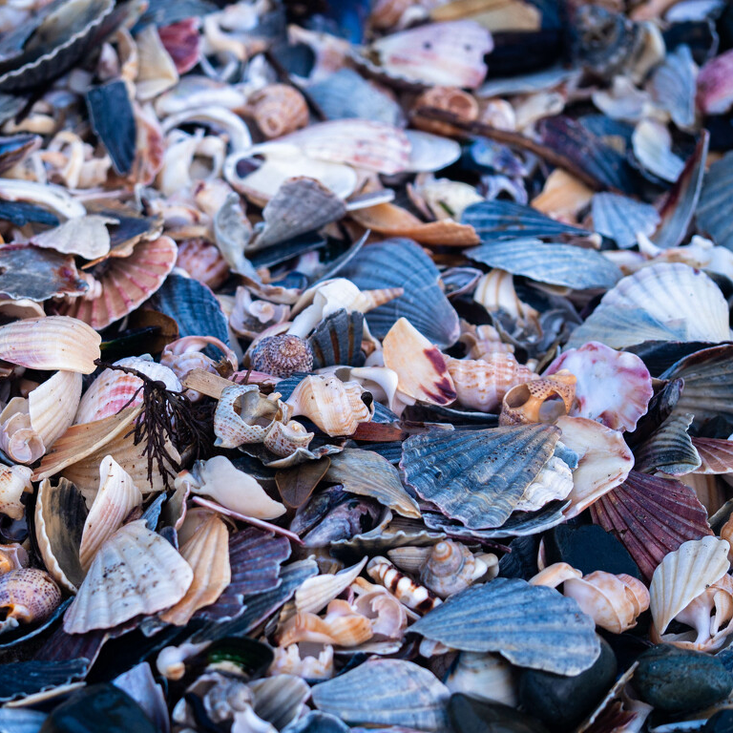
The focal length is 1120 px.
> How wide is the speckled shell seen at [487, 379] from the gripper's point of view in millimeters?
17
> Estimate the physical length of the cone-shaped shell seen at [516, 626] from the picture. Measure in millimeters.
46
> Kindly provide the distance between the dark stone seen at [589, 551] and the ribbed scallop shell seen at [129, 580]. Measure in millimeters.
132
